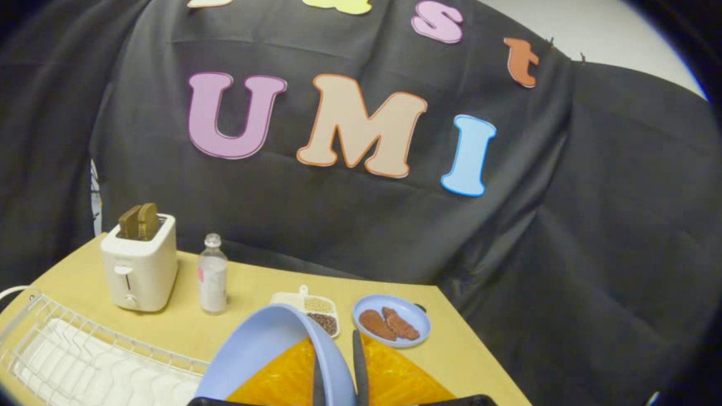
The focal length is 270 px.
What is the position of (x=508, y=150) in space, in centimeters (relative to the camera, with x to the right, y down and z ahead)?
(56.9, -24.3, 92.5)

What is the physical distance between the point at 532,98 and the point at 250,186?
1162mm

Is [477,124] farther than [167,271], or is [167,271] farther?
[477,124]

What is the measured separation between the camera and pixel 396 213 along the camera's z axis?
90.6 cm

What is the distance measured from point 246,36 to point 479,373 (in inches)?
50.27

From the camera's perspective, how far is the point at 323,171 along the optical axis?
32.96 inches

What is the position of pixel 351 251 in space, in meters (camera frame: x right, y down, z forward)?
(-0.030, 0.190, 0.912)

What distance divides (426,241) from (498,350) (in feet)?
2.183

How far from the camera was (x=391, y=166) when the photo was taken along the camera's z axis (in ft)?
2.856

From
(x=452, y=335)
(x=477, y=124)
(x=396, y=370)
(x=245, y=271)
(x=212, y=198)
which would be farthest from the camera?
(x=477, y=124)

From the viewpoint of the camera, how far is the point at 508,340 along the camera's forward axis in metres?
0.875

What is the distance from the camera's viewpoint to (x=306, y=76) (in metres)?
0.755

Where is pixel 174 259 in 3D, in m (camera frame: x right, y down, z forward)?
(-0.469, 0.153, 0.559)

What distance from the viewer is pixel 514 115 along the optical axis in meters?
0.905

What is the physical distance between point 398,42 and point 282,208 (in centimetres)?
76.5

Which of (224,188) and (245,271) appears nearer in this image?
(245,271)

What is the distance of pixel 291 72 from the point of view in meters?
0.743

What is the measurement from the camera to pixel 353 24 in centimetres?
73.5

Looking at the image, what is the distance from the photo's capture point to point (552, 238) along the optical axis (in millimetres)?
883

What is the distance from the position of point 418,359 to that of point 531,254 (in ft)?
2.462

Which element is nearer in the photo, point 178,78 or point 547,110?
point 178,78

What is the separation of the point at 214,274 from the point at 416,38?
1017 mm

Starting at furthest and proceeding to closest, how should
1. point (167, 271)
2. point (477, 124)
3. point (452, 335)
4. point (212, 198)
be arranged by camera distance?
point (477, 124) → point (212, 198) → point (452, 335) → point (167, 271)
